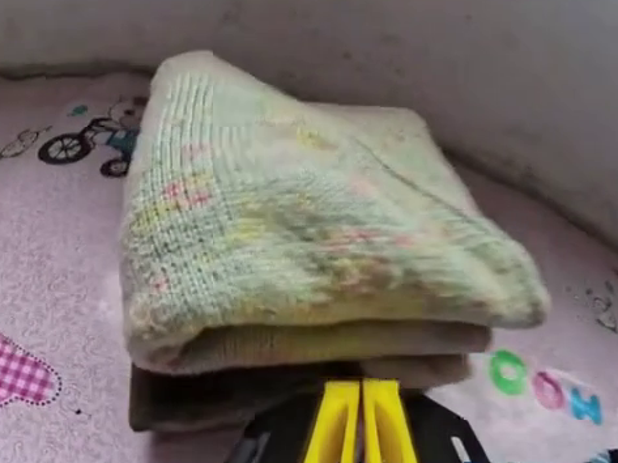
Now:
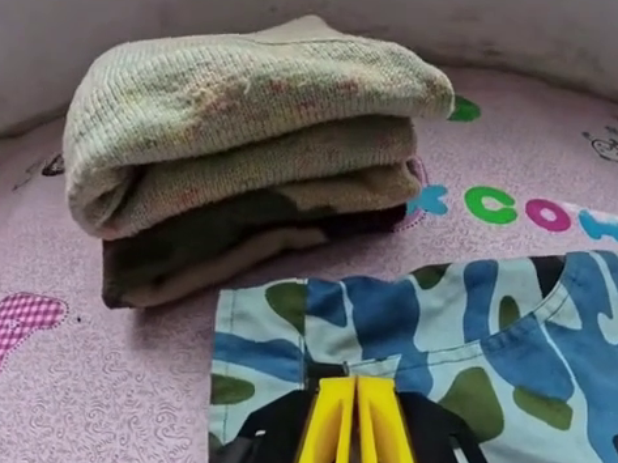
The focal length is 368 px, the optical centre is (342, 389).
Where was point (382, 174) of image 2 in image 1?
[449, 362]
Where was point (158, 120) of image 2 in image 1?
[285, 286]
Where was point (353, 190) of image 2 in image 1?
[420, 371]
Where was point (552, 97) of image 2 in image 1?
[566, 239]
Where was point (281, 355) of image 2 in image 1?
out of view
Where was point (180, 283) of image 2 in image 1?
[222, 420]
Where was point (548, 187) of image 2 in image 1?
[552, 358]
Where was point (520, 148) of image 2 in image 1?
hidden
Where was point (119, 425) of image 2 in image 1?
out of view
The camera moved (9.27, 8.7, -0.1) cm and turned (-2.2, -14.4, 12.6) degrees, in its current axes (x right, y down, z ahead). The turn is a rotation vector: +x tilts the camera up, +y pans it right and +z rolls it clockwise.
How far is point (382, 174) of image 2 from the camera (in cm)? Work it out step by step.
Match in image 1: (449, 362)
Lens distortion: too large to triangulate
Depth by eye ≈ 20.8 cm
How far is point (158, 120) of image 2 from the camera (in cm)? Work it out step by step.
Match in image 1: (285, 286)
Lens distortion: too large to triangulate
Depth by eye ≈ 13.9 cm
